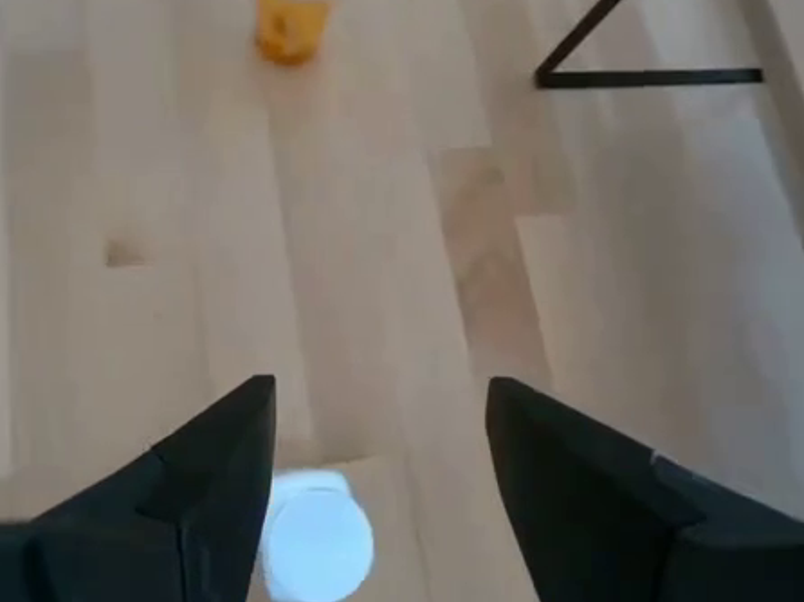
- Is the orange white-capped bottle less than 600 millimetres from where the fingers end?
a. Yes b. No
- a
